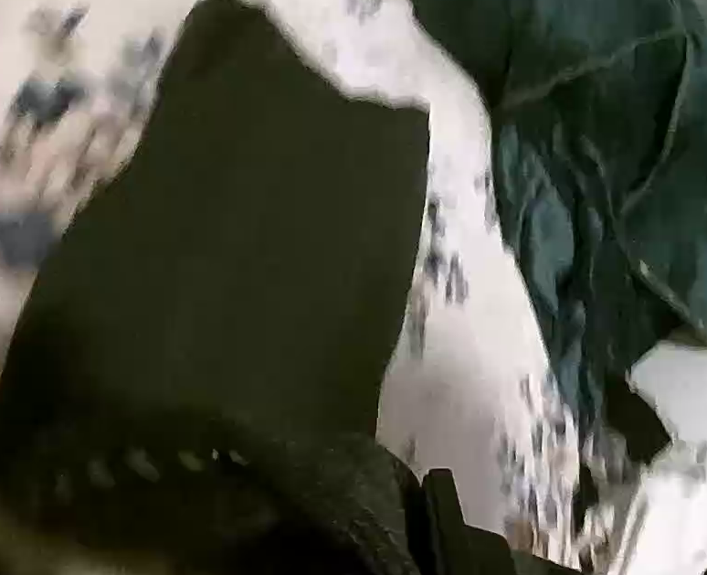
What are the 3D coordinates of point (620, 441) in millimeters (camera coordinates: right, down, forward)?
(345, 196, 637)

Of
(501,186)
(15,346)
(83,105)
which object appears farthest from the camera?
(501,186)

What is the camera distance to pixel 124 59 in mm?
323

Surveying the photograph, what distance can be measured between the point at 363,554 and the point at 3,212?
256 mm

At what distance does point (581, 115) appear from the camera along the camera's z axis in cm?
70.5

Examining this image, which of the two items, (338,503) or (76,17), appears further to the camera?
(76,17)

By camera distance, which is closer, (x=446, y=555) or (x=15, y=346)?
(x=446, y=555)

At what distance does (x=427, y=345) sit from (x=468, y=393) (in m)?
0.075

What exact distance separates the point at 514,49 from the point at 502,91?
5.9 centimetres

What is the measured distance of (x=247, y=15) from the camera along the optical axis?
44.0 centimetres

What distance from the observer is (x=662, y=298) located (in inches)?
30.86

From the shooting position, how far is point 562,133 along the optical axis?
0.702 metres

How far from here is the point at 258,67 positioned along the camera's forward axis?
17.32 inches

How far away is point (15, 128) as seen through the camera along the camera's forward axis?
10.04 inches

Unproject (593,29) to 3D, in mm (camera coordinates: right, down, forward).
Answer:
(340, -386, 694)

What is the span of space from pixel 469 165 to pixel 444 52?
0.160 meters

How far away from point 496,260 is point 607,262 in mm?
243

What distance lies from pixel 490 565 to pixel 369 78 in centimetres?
51.4

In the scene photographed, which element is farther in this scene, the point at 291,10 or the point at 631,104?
the point at 631,104

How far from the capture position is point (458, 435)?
49.1cm

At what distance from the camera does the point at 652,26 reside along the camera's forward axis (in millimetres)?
738

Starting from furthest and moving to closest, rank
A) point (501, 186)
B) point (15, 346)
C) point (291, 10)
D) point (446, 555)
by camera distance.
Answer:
point (501, 186) > point (291, 10) > point (15, 346) > point (446, 555)

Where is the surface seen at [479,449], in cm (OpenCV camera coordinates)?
(12.1, 15.6, 51.1)
